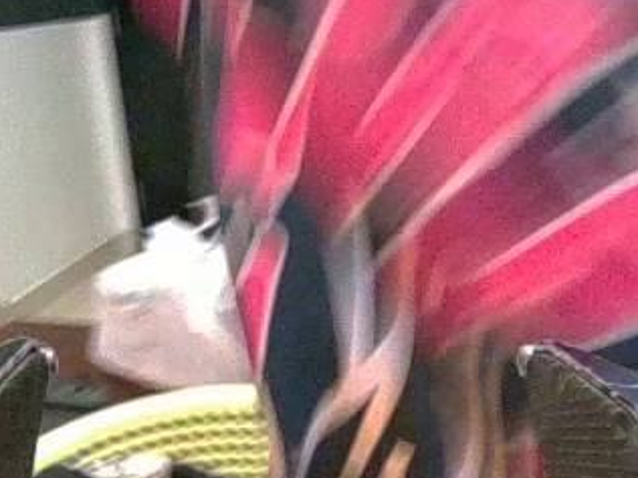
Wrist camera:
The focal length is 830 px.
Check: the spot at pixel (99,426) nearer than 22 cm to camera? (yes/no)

no

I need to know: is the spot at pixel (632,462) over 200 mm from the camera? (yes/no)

no

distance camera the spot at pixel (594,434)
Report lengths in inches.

3.7 in, roughly.

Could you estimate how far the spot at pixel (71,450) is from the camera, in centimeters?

Somewhere near 51.6 cm.

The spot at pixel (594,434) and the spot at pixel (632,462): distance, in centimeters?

Just about 0.8 cm.

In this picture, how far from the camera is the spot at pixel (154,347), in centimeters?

Depth: 76.3 cm.

